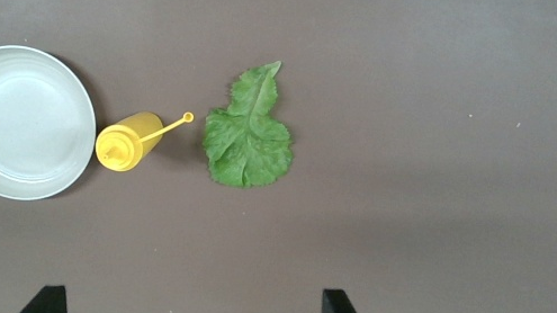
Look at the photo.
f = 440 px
From the wrist camera's view, on which side of the gripper, right or left, could another object sit without sharing the green lettuce leaf's side? Format: JSON
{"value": "left"}
If the robot grabbed the green lettuce leaf when it meant to grab the yellow squeeze bottle located at (129, 139), did it err to the left or right? Format: JSON
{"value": "right"}
